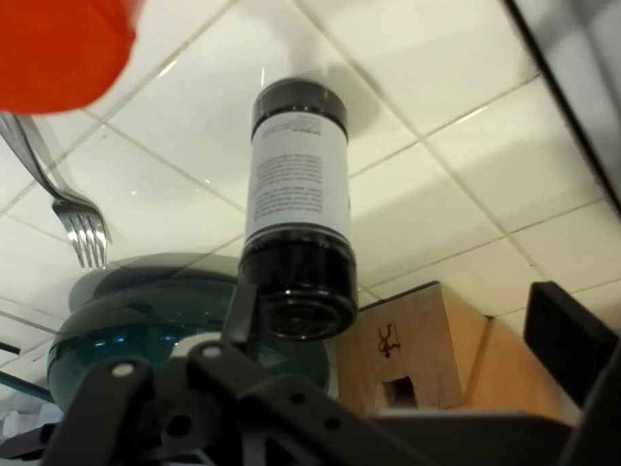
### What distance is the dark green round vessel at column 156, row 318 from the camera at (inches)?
Somewhere near 12.8in.

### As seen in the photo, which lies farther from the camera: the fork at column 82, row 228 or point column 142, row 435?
That would be the fork at column 82, row 228.

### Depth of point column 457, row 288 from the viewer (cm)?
Its depth is about 38.4cm.

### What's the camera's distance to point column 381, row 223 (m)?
Looks like 0.314m.

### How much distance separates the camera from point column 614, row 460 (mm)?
It's about 74mm away.

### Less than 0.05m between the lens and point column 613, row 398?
No

